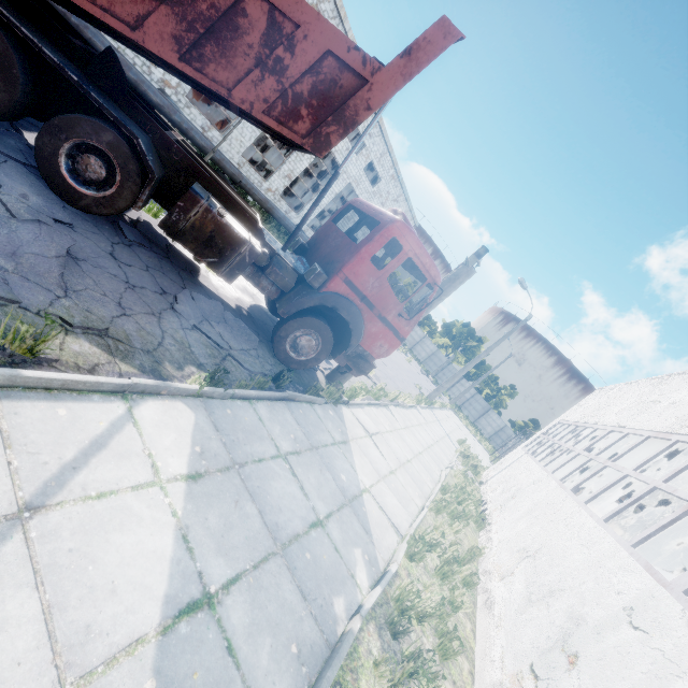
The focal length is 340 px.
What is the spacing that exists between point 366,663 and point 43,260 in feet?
17.7

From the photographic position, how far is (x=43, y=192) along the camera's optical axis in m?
4.69

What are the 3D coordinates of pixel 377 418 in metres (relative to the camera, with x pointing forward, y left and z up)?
(10.46, -1.03, -2.27)

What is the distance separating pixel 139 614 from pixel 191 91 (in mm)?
26002

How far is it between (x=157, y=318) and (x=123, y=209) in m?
1.84

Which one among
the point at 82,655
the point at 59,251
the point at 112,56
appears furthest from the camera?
the point at 112,56

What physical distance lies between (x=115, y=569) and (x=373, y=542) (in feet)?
12.4

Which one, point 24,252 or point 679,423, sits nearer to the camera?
point 24,252

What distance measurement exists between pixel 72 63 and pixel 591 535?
10774 millimetres

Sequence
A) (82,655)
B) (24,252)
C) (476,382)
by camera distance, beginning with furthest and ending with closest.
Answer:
(476,382)
(24,252)
(82,655)

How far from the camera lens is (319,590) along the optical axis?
3.63m

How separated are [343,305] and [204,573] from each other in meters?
4.87

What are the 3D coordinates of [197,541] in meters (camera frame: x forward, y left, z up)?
(2.92, 1.24, -1.67)

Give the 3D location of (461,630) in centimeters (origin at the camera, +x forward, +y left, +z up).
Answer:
(542, -185, -451)

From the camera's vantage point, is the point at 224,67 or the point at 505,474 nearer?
the point at 224,67

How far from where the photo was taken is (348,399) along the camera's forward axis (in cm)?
899

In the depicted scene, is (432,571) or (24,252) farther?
(432,571)

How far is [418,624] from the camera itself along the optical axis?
15.2 feet

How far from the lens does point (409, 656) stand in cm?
386

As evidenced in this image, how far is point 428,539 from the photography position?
6461mm

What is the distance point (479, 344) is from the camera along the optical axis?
52.9 m

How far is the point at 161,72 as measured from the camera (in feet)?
54.4

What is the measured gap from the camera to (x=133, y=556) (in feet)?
8.04
